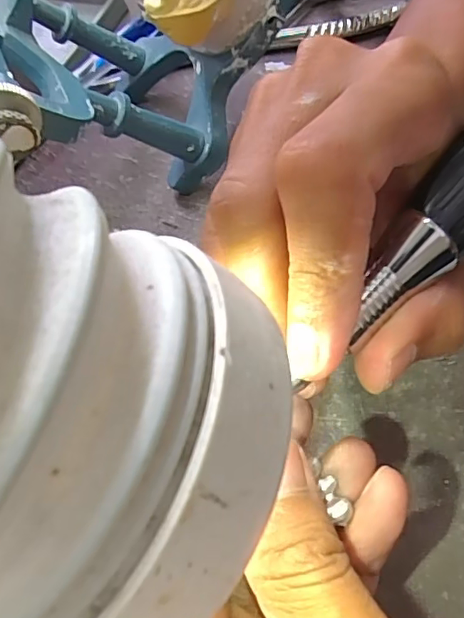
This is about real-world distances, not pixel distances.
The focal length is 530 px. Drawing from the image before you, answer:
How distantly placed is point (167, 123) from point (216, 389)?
166mm

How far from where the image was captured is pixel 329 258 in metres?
0.104

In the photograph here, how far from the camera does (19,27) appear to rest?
0.185 metres

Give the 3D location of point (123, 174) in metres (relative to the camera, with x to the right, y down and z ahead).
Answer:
(-0.047, -0.063, 0.246)

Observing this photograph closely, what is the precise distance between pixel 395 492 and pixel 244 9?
6.78 inches

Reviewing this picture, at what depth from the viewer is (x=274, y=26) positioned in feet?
0.652

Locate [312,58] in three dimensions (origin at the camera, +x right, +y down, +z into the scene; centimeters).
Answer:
(2.1, -6.4, 12.8)

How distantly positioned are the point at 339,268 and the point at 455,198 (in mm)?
41

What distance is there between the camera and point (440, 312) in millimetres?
122

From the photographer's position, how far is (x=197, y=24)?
0.180 m

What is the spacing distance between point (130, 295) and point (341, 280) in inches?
2.06

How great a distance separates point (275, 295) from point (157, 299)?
0.183 ft

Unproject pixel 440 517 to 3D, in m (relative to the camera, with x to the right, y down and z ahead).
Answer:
(0.063, 0.061, 0.153)

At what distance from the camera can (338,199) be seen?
0.327 feet

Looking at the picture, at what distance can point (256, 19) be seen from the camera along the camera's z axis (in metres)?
0.196

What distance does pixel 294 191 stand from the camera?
10.3cm

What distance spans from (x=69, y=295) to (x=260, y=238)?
64 millimetres

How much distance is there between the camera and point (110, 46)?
0.242 metres
